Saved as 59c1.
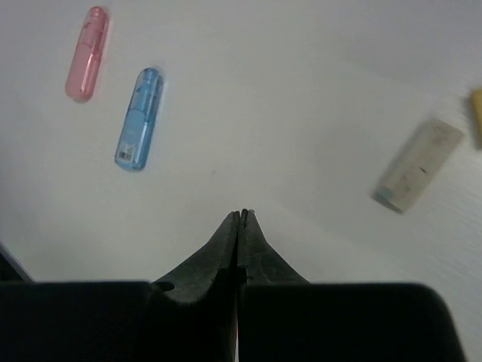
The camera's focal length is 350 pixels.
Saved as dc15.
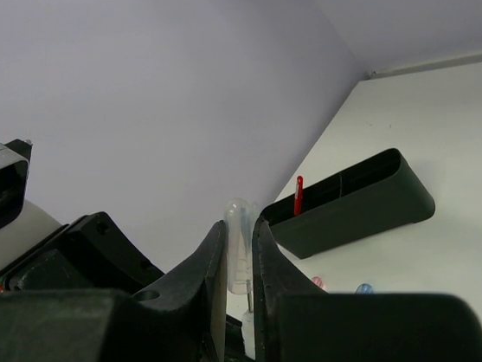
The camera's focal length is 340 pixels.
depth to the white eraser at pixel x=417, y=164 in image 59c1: 195 mm
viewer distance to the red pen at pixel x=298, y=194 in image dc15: 495 mm
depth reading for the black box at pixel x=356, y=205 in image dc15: 438 mm
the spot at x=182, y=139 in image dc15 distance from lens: 665 mm
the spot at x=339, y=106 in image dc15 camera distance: 805 mm
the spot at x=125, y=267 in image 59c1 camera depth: 299 mm
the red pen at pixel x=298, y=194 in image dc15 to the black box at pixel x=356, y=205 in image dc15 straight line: 89 mm
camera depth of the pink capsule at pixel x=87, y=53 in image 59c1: 318 mm
